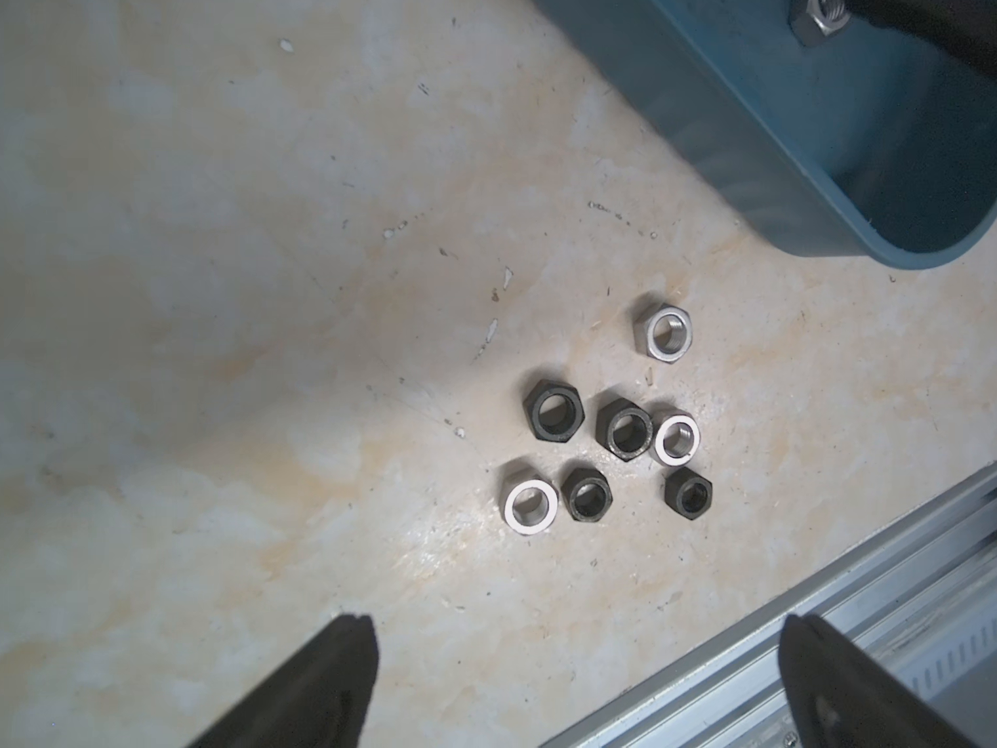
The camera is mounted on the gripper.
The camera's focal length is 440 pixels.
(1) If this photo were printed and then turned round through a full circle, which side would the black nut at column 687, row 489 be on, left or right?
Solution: Right
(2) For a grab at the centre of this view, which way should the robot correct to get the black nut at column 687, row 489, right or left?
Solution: Right
